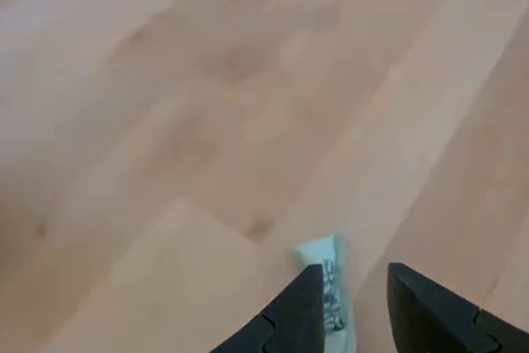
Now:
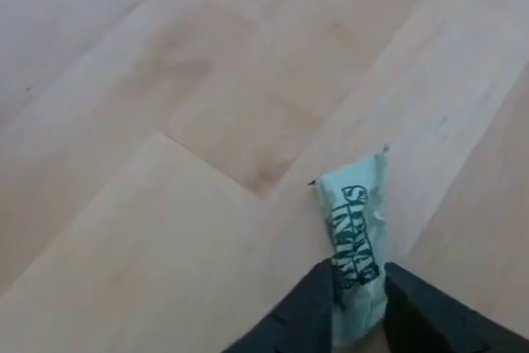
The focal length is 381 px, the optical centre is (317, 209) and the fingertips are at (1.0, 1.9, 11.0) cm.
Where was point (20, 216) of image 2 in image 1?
[78, 259]
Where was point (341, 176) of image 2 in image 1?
[312, 250]
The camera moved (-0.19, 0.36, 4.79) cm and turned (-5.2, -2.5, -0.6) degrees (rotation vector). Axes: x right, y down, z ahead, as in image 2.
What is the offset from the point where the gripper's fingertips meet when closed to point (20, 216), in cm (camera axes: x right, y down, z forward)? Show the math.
In image 1: (78, 259)
Lens distortion: small
Corrected for the turn = (78, 259) rotated by (5.2, 2.5, 0.6) degrees = (102, 221)
Parallax in x = 102 - 20 = 82 px
Pixels from centre = 102 - 317 = -215 px
Depth = (focal length * move right - pixels from centre * move ahead) / parallax = (381 * (-0.19) - (-215) * 4.79) / 82 = (-72.39 - (-1029.85)) / 82 = 957.46 / 82 = 11.7 cm
Right of the camera = (x - centre x) * depth / focal length = (20 - 317) * 11.7 / 381 = -9.1 cm
Down from the camera = (y - centre y) * depth / focal length = (216 - 209) * 11.7 / 381 = 0.2 cm
From the fingertips = (right, down, depth) - fingertips = (-9.1, 0.2, 11.7) - (1.0, 1.9, 11.0) = (-10.1, -1.7, 0.7) cm
If I closed now, would that point be between the fingertips? no
